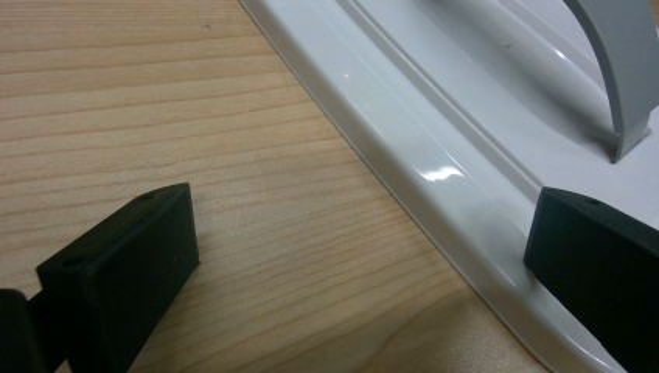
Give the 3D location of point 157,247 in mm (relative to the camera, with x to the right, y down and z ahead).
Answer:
(-36, 13, 70)

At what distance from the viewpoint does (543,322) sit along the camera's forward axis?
0.269 feet

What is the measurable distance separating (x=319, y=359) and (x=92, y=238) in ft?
0.210

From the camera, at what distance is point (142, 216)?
0.069m

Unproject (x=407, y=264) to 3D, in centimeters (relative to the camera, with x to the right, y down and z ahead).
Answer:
(2.5, 2.5, 10.9)

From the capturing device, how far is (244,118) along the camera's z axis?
0.126 metres

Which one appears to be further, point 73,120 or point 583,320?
point 73,120

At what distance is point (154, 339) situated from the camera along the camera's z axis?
0.089m

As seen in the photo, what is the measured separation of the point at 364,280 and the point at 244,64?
0.098 meters

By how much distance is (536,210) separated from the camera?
80 millimetres

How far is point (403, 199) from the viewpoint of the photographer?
4.68 inches

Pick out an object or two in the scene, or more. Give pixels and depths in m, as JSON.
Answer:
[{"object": "white lid", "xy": [434, 148], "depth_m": 0.122}]

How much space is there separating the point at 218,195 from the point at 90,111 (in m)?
0.056

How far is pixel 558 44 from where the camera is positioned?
0.551 feet

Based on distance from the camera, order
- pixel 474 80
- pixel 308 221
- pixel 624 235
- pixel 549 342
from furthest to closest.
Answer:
pixel 474 80, pixel 308 221, pixel 549 342, pixel 624 235

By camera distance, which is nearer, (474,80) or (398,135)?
(398,135)

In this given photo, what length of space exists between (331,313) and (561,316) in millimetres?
59

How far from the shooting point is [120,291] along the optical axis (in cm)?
6.0
